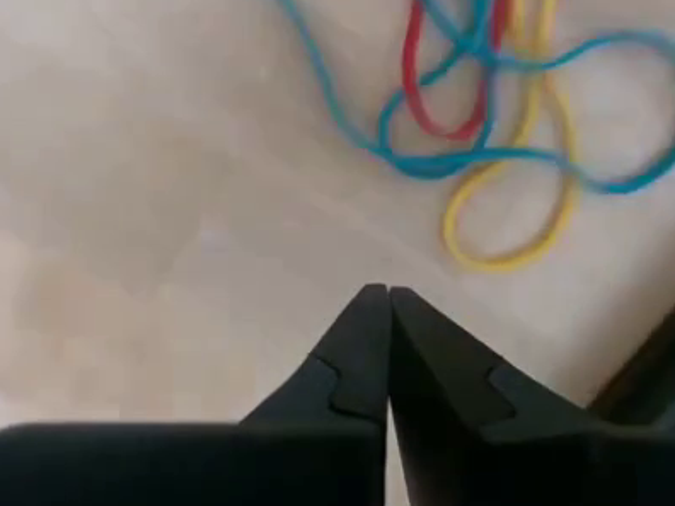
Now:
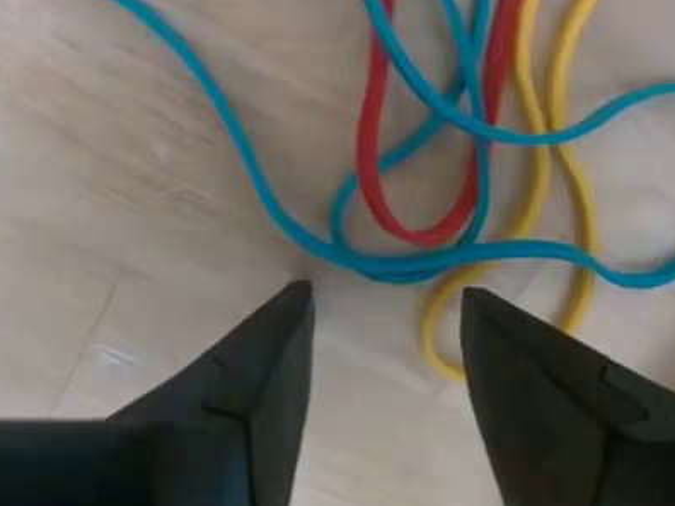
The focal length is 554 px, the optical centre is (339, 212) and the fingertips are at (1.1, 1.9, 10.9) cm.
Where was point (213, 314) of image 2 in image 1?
[289, 201]
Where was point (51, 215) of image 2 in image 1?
[182, 116]
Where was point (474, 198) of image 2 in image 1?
[483, 114]
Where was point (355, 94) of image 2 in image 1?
[400, 33]
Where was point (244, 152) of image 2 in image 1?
[321, 76]
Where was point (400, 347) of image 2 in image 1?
[424, 238]
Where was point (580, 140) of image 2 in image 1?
[561, 69]
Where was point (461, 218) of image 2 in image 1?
[474, 128]
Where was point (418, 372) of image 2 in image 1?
[437, 261]
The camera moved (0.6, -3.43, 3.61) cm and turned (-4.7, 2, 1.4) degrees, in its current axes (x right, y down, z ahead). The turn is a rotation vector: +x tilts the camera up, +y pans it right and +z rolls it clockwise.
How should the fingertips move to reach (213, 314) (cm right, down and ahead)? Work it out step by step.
Match in image 1: (289, 201)
Lens distortion: small
Corrected for the turn = (289, 201) rotated by (4.7, -2, -1.4) degrees = (268, 157)
Parallax in y = 157 - 314 = -157 px
Pixels from centre = 157 - 212 = -55 px
Depth = (focal length · move down - pixels from centre · move ahead) / parallax = (554 · (-3.43) - (-55) · 3.61) / (-157) = (-1900.22 - (-198.55)) / (-157) = -1701.67 / (-157) = 10.8 cm
Right of the camera = (x - centre x) · depth / focal length = (213 - 339) · 10.8 / 554 = -2.5 cm
Down from the camera = (y - centre y) · depth / focal length = (314 - 212) · 10.8 / 554 = 2.0 cm
Offset = (right, down, depth) - fingertips = (-2.5, 2.0, 10.8) - (1.1, 1.9, 10.9) = (-3.6, 0.1, -0.1) cm
Is that point where the fingertips would close? maybe
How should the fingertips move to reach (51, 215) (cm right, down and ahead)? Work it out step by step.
Match in image 1: (182, 116)
Lens distortion: small
Corrected for the turn = (182, 116) rotated by (4.7, -2, -1.4) degrees = (155, 71)
Parallax in y = 71 - 215 = -144 px
Pixels from centre = 71 - 212 = -141 px
Depth = (focal length · move down - pixels from centre · move ahead) / parallax = (554 · (-3.43) - (-141) · 3.61) / (-144) = (-1900.22 - (-509.01)) / (-144) = -1391.21 / (-144) = 9.7 cm
Right of the camera = (x - centre x) · depth / focal length = (51 - 339) · 9.7 / 554 = -5.0 cm
Down from the camera = (y - centre y) · depth / focal length = (215 - 212) · 9.7 / 554 = 0.1 cm
Offset = (right, down, depth) - fingertips = (-5.0, 0.1, 9.7) - (1.1, 1.9, 10.9) = (-6.1, -1.8, -1.2) cm
Is that point where the fingertips would close? no
